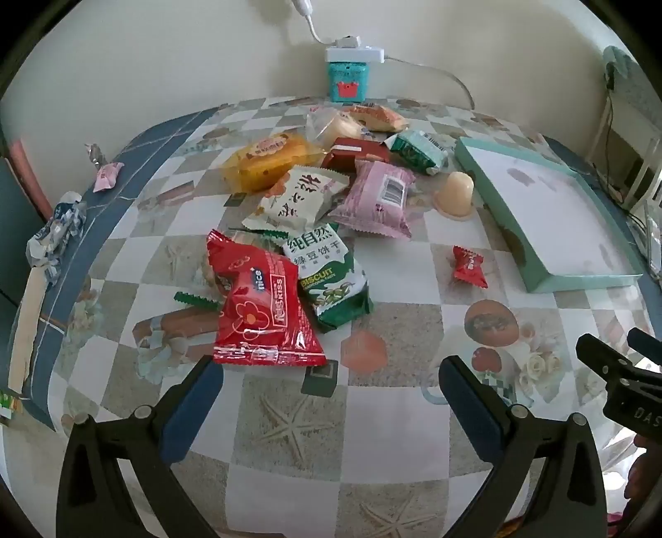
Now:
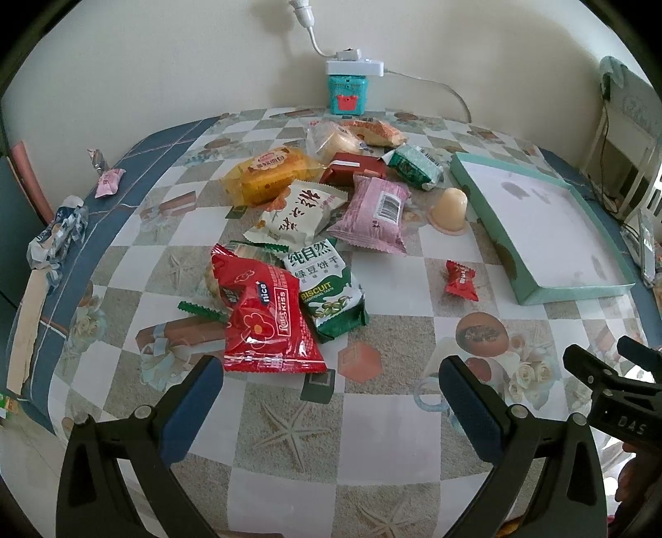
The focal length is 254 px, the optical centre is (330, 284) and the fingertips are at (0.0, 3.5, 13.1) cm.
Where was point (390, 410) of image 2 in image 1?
[396, 403]
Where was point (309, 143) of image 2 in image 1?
[309, 129]
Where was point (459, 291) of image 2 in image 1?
[467, 277]
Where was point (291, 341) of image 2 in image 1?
[288, 332]
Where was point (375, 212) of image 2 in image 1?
[378, 195]
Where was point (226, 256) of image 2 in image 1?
[221, 242]
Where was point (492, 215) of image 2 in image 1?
[499, 200]
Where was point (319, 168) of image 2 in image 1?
[319, 153]
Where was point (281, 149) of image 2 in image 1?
[280, 135]
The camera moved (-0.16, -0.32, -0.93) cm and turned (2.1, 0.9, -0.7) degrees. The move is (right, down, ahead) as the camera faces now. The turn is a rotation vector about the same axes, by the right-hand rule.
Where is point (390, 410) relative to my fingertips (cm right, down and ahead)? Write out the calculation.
In image 1: (396, 403)
Lens distortion: too large to triangulate
Depth ≈ 14.7 cm
Right of the camera ≈ 3.9 cm
Down from the camera ≈ 8.1 cm
Offset = (right, down, depth) - fingertips = (3.9, 8.1, 14.7) - (0.0, 3.5, 13.1) = (3.9, 4.6, 1.6) cm
Between the fingers? no
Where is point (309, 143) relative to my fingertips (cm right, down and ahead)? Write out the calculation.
In image 1: (309, 129)
Lens distortion: too large to triangulate
Depth ≈ 27.7 cm
Right of the camera ≈ -2.6 cm
Down from the camera ≈ -17.3 cm
Offset = (right, down, depth) - fingertips = (-2.6, -17.3, 27.7) - (0.0, 3.5, 13.1) = (-2.6, -20.8, 14.6) cm
Between the fingers? no
